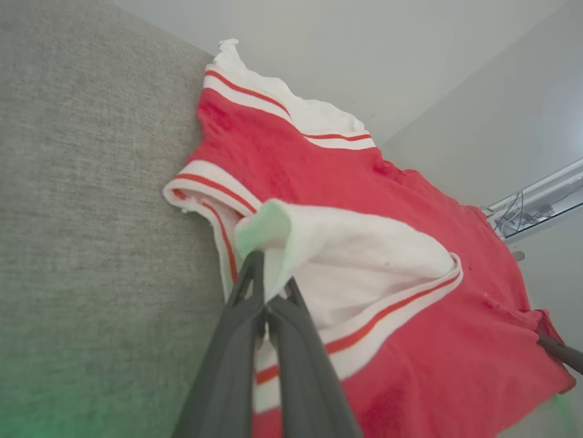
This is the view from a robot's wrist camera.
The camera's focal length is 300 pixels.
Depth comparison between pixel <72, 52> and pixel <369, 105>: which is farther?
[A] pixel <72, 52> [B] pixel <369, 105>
[B] pixel <369, 105>
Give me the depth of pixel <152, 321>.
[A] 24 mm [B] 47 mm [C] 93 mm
[C] 93 mm
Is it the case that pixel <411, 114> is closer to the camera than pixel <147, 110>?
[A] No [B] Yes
[A] No
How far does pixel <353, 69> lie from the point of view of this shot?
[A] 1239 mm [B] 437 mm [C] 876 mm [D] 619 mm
[B] 437 mm
